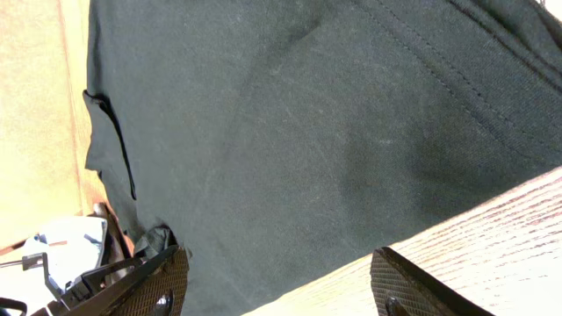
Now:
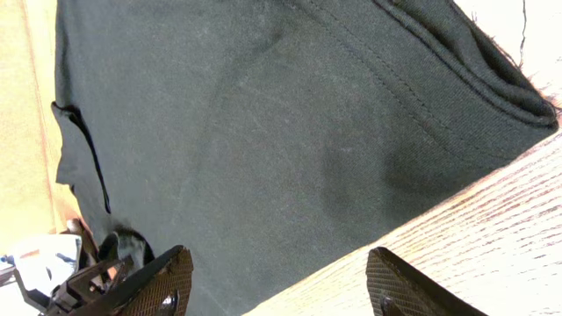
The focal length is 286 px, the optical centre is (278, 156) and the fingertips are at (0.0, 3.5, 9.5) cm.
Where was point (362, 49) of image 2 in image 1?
[409, 35]
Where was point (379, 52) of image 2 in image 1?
[429, 38]
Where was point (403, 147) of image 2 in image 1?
[452, 139]
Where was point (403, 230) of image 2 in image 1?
[440, 227]
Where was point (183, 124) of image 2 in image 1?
[211, 113]
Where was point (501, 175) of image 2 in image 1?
[559, 175]
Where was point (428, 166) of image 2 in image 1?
[479, 160]
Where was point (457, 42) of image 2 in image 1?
[522, 26]
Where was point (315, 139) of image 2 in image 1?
[351, 130]
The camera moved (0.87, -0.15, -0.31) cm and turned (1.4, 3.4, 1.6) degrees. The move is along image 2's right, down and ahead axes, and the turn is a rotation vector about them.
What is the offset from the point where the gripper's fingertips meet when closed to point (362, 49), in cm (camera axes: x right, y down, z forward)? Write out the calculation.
Match in image 1: (409, 35)
Lens distortion: small
Without the rotation = (409, 35) rotated by (-1.4, -3.4, -1.6) degrees = (385, 43)
Disparity in x = 385 - 362 = 23 px
Pixels from centre = 385 - 278 = 107 px
Depth = (focal length * move right - pixels from centre * move ahead) / disparity = (286 * 0.87 - 107 * (-0.31)) / 23 = (248.82 - (-33.17)) / 23 = 281.99 / 23 = 12.3 cm
Right of the camera = (x - centre x) * depth / focal length = (362 - 278) * 12.3 / 286 = 3.6 cm
Down from the camera = (y - centre y) * depth / focal length = (49 - 156) * 12.3 / 286 = -4.6 cm
From the fingertips = (right, down, depth) - fingertips = (3.6, -4.6, 12.3) - (0.0, 3.5, 9.5) = (3.6, -8.1, 2.8) cm
If I closed now, would that point be between the fingertips? no
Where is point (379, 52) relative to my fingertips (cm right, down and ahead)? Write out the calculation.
Match in image 1: (429, 38)
Lens distortion: small
Without the rotation = (429, 38) rotated by (-1.4, -3.4, -1.6) degrees = (404, 46)
Disparity in x = 404 - 379 = 25 px
Pixels from centre = 404 - 278 = 126 px
Depth = (focal length * move right - pixels from centre * move ahead) / disparity = (286 * 0.87 - 126 * (-0.31)) / 25 = (248.82 - (-39.06)) / 25 = 287.88 / 25 = 11.5 cm
Right of the camera = (x - centre x) * depth / focal length = (379 - 278) * 11.5 / 286 = 4.1 cm
Down from the camera = (y - centre y) * depth / focal length = (52 - 156) * 11.5 / 286 = -4.2 cm
From the fingertips = (right, down, depth) - fingertips = (4.1, -4.2, 11.5) - (0.0, 3.5, 9.5) = (4.1, -7.7, 2.0) cm
If I closed now, would that point be between the fingertips? no
